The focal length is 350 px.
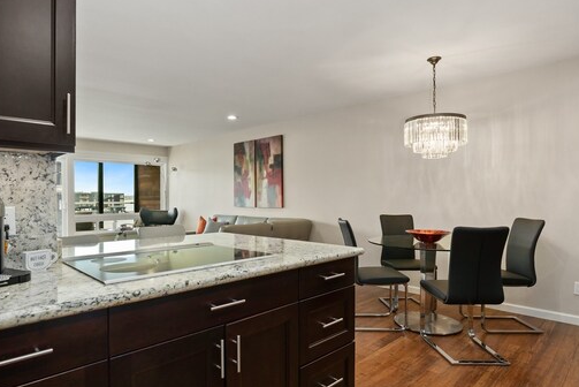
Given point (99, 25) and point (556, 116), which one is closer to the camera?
point (99, 25)

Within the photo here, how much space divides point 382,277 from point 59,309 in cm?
282

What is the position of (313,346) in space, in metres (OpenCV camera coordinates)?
(0.11, 0.74, 1.73)

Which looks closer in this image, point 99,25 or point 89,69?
point 99,25

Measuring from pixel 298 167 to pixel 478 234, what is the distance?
3462mm

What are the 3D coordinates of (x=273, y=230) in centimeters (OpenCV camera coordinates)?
(-25, 55, 512)

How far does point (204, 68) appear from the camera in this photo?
3447mm

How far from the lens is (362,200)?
499 centimetres

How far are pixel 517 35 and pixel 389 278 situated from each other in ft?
7.34

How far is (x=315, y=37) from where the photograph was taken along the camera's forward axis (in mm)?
2849

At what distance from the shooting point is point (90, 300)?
976 mm

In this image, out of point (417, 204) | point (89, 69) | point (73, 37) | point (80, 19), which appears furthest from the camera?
point (417, 204)

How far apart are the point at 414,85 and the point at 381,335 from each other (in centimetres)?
275

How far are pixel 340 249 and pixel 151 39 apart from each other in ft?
7.38

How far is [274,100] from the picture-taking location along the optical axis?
15.4 feet

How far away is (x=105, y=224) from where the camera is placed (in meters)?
7.71

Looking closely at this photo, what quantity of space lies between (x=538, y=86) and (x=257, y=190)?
4.22 m

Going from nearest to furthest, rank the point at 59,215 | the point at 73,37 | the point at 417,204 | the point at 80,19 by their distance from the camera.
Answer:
the point at 73,37 < the point at 59,215 < the point at 80,19 < the point at 417,204

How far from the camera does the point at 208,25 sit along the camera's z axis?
102 inches

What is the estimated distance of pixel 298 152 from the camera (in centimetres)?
578

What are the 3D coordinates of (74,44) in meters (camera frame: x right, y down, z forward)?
(-0.80, -0.56, 1.25)

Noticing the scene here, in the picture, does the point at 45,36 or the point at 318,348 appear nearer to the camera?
the point at 45,36

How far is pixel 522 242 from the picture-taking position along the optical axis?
3.42 meters
